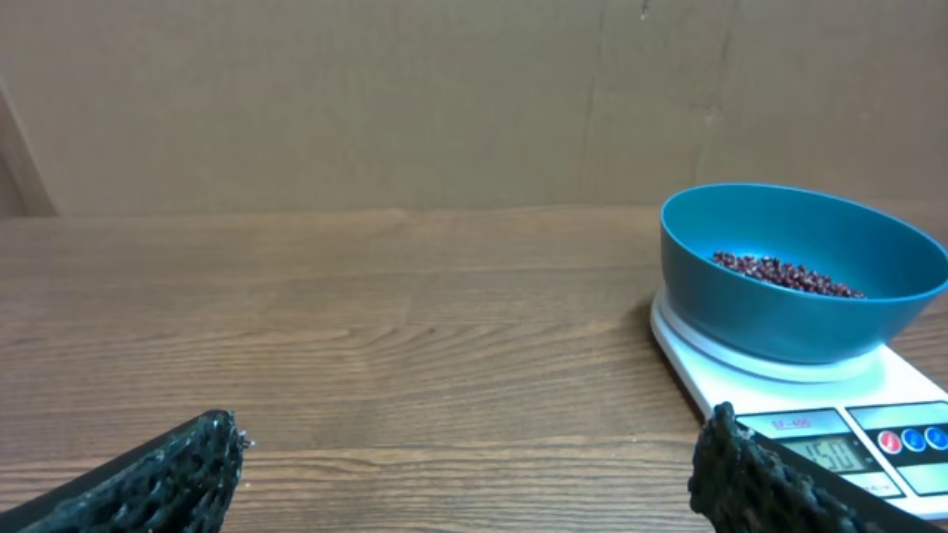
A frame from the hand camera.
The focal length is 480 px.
**Does pointing the jaws straight at the display at (827, 450) require an upward or a downward shift in the gripper camera image?**
Down

**is the gripper right of the scale at (853, 412)
Return a boolean.**
False

**Do you know how far the fingertips are from the bowl at (810, 228)?**
0.394 m

**Is the display at (827, 450) leftward or rightward of the gripper?**
Right

**Forward distance along the tool axis, fingertips to the display at (827, 450)?**
0.127 m

**Distance from the jaw tips to the scale at (853, 412) along the approach axis?**
0.150 m

